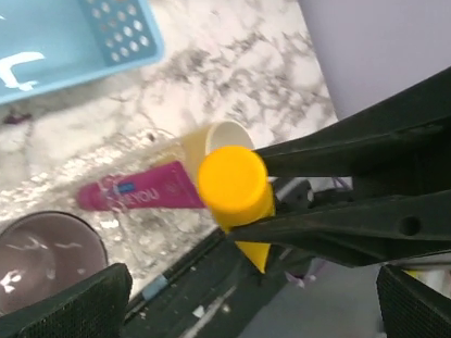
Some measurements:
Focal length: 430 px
### To widen the gap between the pink tube at (163, 186) and the yellow toothpaste at (236, 189) by nudging only the yellow toothpaste at (236, 189), which side of the yellow toothpaste at (236, 189) do you touch, right or left, in the camera's view?
a. right
b. left
b. left

### In a sideways sweep starting at the far right edge of the camera view, does the gripper line up with the pink tube at (163, 186) after or before its current spot?
a. after
b. before
a. after

